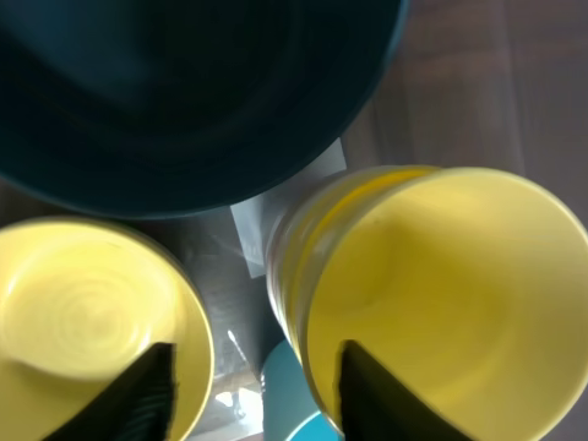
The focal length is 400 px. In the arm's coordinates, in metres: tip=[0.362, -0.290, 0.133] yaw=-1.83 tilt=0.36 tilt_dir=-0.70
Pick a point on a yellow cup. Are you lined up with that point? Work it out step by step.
Yellow cup: pixel (446, 273)
Where the gripper would land: (207, 247)
Offset right in the image ≈ 0.082 m
Offset up in the image ≈ 0.008 m (measured in the arm's xy plane; from this camera angle, the point appears below the landing spot)
Image right, in the arm's axes = (cos(yaw), sin(yaw)) = (cos(-1.83), sin(-1.83)) = (-0.256, -0.967)
Image up, in the arm's axes = (-sin(yaw), cos(yaw)) = (0.967, -0.256)
Move = offset right × image right + offset up × image up = 0.082 × (-0.256, -0.967) + 0.008 × (0.967, -0.256) = (-0.013, -0.081) m
Goal = tip + move = (0.362, -0.290) + (-0.013, -0.081) = (0.349, -0.371) m
Length of the move = √((-0.013)² + (-0.081)²) = 0.082 m
Lined up (within 0.02 m)? 0.082 ≥ 0.02, so no
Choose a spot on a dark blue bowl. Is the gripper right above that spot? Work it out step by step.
Dark blue bowl: pixel (147, 108)
Where the gripper would land: (207, 247)
Offset right in the image ≈ -0.031 m
Offset up in the image ≈ 0.074 m
Image right, in the arm's axes = (cos(yaw), sin(yaw)) = (cos(-1.83), sin(-1.83)) = (-0.256, -0.967)
Image up, in the arm's axes = (-sin(yaw), cos(yaw)) = (0.967, -0.256)
Move = offset right × image right + offset up × image up = -0.031 × (-0.256, -0.967) + 0.074 × (0.967, -0.256) = (0.079, 0.011) m
Goal = tip + move = (0.362, -0.290) + (0.079, 0.011) = (0.441, -0.279) m
Length of the move = √(0.079² + 0.011²) = 0.080 m
Lined up (within 0.02 m)? 0.080 ≥ 0.02, so no
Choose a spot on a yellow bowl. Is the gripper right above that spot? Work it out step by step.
Yellow bowl: pixel (54, 299)
Where the gripper would land: (207, 247)
Offset right in the image ≈ -0.079 m
Offset up in the image ≈ -0.022 m
Image right, in the arm's axes = (cos(yaw), sin(yaw)) = (cos(-1.83), sin(-1.83)) = (-0.256, -0.967)
Image up, in the arm's axes = (-sin(yaw), cos(yaw)) = (0.967, -0.256)
Move = offset right × image right + offset up × image up = -0.079 × (-0.256, -0.967) + (-0.022) × (0.967, -0.256) = (-0.001, 0.082) m
Goal = tip + move = (0.362, -0.290) + (-0.001, 0.082) = (0.361, -0.208) m
Length of the move = √((-0.001)² + 0.082²) = 0.082 m
Lined up (within 0.02 m)? 0.082 ≥ 0.02, so no
